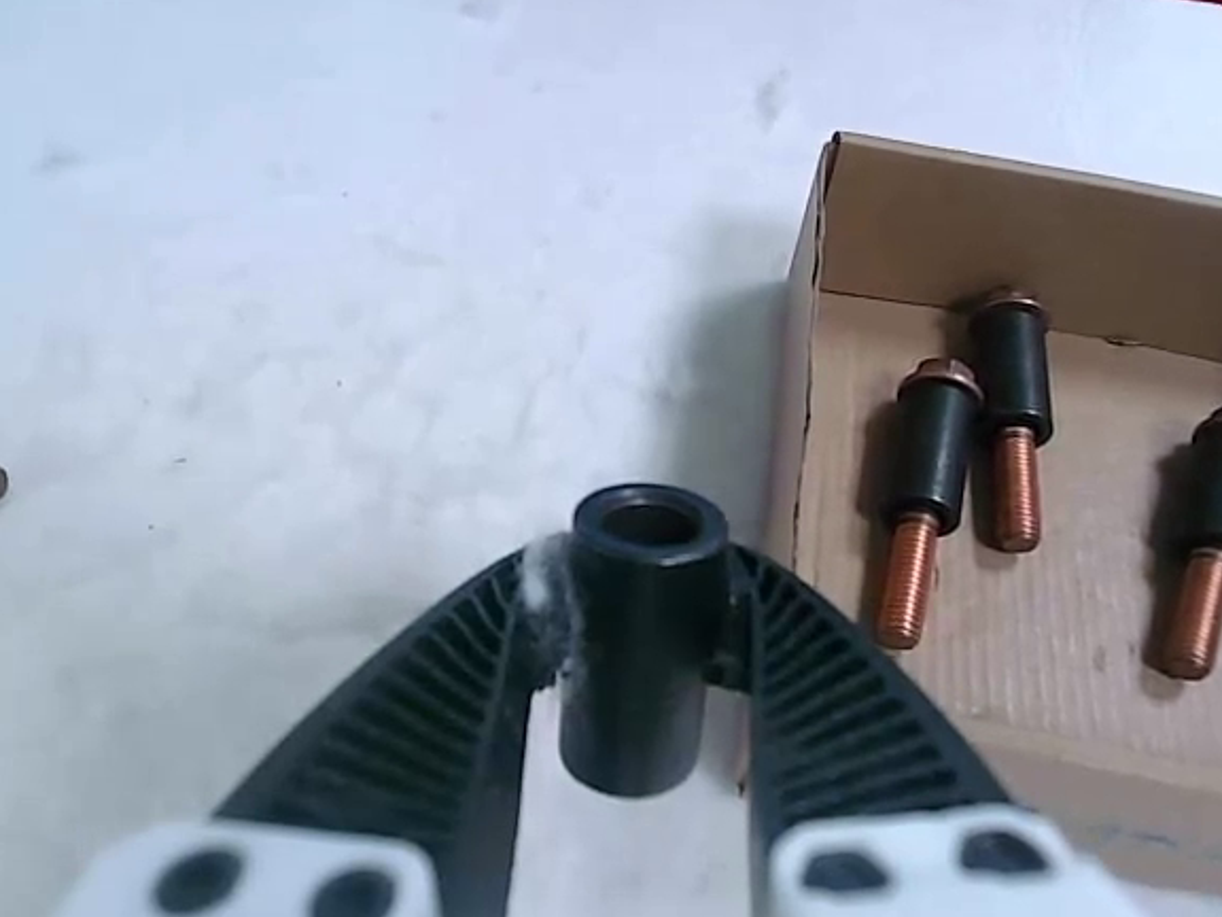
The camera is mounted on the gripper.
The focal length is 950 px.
The breadth of the black sleeve at pixel (639, 639) is about 0.8 in.
For the cardboard box at pixel (1040, 226) versus the black sleeve at pixel (639, 639), closer to the camera is the black sleeve.
The overall length of the black sleeve at pixel (639, 639) works out to 1.6 in.
